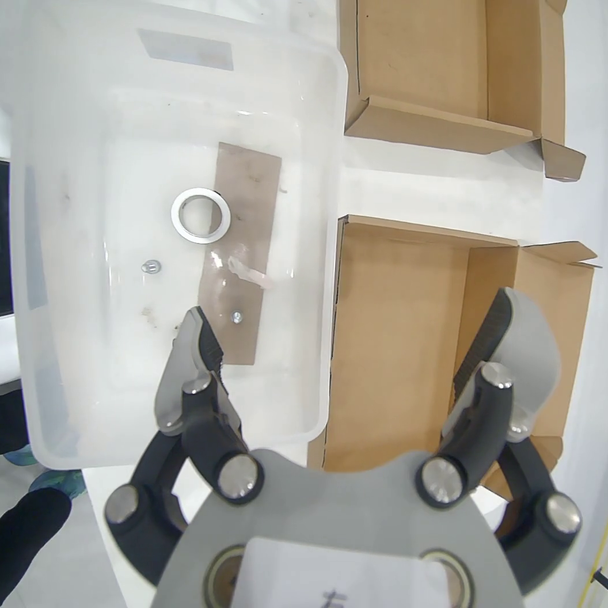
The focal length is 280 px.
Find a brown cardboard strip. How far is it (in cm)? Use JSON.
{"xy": [241, 253], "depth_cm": 27.2}
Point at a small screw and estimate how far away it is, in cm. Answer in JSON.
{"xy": [236, 316], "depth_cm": 27.8}
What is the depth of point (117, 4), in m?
0.145
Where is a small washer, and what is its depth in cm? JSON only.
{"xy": [151, 268], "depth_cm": 24.4}
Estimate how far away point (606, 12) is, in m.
1.530
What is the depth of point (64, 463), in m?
0.158
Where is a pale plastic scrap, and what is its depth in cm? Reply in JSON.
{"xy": [251, 275], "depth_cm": 27.8}
